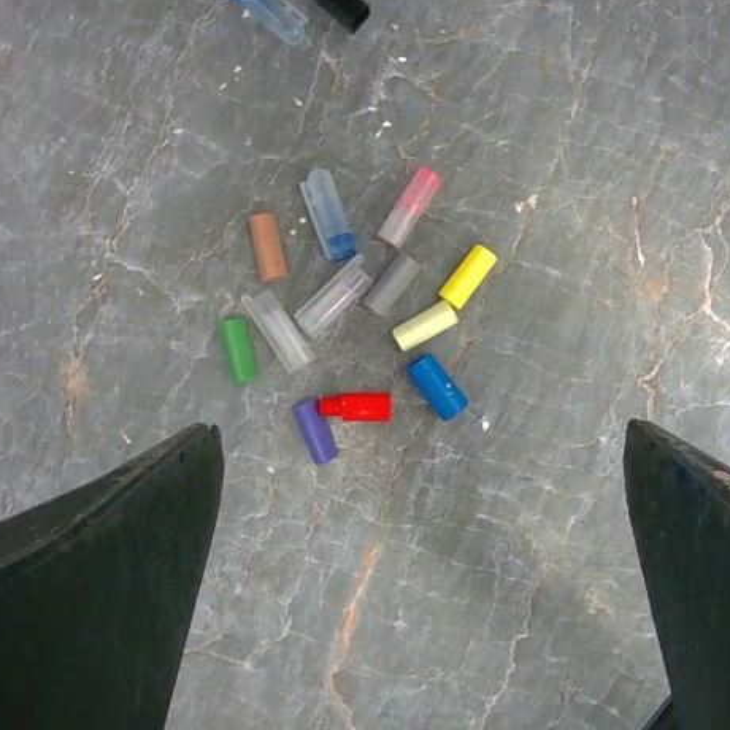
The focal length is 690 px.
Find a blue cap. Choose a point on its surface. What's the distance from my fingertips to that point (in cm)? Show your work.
Where the fingertips would meet: pixel (420, 437), depth ≈ 14.9 cm
Blue cap: pixel (435, 384), depth ≈ 32.1 cm
Ahead = object depth - fingertip depth = 32.1 - 14.9 = 17.2 cm
Right of the fingertips ≈ 0.5 cm
Down from the fingertips ≈ -0.3 cm
Total distance = √(ahead² + right² + down²) = √(17.2² + 0.5² + (-0.3)²) = 17.2 cm
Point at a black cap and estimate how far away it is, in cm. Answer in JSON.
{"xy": [341, 3], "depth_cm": 31.4}
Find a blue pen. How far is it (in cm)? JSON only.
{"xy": [267, 7], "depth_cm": 32.2}
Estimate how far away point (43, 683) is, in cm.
7.9
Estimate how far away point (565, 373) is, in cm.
33.6
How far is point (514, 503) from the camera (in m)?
0.339
